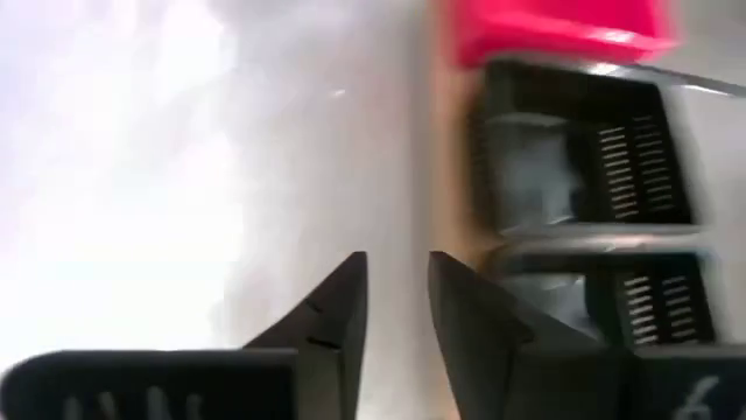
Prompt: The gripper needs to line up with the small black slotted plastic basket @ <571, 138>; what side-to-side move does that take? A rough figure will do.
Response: 0.15 m right.

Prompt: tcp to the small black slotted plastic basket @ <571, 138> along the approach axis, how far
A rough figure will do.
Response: 0.21 m.

